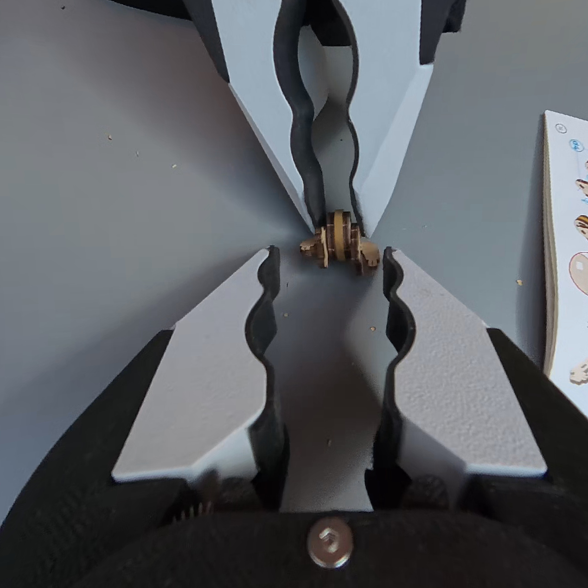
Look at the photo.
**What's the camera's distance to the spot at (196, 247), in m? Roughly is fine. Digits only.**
0.16

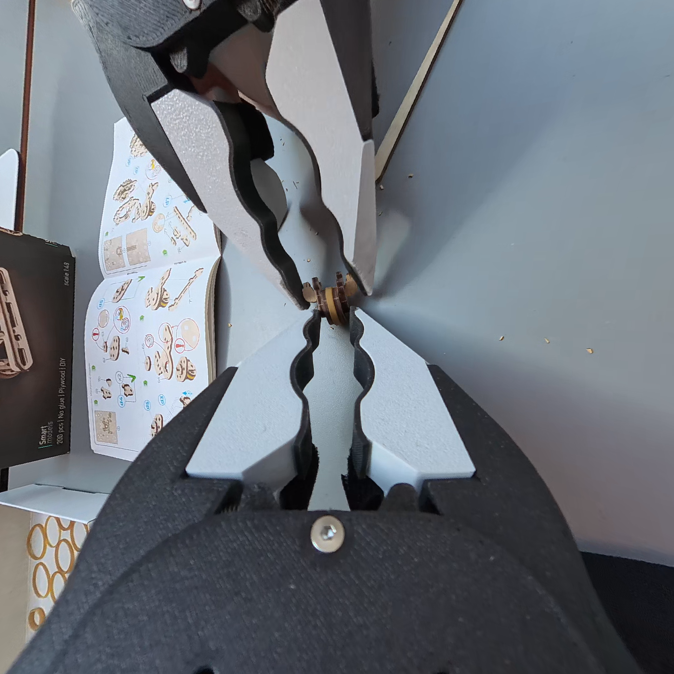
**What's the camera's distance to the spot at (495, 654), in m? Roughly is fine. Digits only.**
0.04

